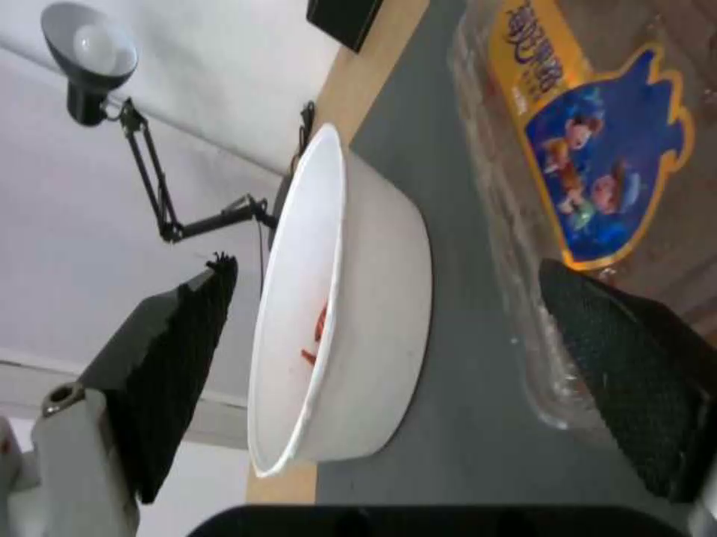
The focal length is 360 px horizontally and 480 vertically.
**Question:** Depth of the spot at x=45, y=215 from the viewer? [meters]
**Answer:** About 0.793 m.

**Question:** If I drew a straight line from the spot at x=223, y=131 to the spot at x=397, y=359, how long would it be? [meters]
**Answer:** About 0.793 m.

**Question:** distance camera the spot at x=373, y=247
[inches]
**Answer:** About 9.8 in.

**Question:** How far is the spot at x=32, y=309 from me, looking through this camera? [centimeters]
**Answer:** About 74.9 cm.

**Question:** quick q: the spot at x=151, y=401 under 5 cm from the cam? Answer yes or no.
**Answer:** No.

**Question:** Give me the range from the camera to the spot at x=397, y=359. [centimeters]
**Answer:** About 25.8 cm.

